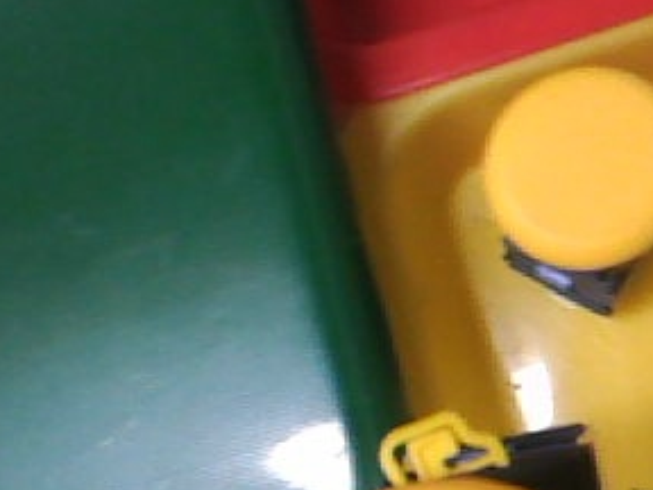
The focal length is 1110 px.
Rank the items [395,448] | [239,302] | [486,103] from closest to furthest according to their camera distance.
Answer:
[395,448]
[239,302]
[486,103]

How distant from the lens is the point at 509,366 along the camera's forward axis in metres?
0.269

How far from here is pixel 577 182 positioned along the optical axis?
0.653 feet

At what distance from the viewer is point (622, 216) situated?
19.6 cm

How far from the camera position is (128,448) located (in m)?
0.222

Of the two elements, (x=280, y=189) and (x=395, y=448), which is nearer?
(x=395, y=448)

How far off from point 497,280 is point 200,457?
0.092 meters

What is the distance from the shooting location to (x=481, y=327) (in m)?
0.271

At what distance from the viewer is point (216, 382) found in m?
0.220

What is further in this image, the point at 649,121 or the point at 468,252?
the point at 468,252

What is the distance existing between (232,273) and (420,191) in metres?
0.062

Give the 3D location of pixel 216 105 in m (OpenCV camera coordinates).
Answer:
(-0.022, -0.028, 0.229)

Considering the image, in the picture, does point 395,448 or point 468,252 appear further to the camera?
point 468,252

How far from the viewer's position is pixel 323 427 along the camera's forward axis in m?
0.213

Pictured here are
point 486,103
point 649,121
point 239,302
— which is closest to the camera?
point 649,121

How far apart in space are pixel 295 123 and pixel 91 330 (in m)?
0.058

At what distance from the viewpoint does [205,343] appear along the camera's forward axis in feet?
0.727

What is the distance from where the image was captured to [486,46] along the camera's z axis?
0.254 metres

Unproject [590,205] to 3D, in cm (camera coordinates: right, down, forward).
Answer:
(4.7, -0.7, 19.8)

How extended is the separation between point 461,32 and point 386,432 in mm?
97

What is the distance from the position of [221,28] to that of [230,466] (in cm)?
8.7

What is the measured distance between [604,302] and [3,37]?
13.9 cm

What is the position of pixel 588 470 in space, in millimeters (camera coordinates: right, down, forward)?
(29, 25, 119)
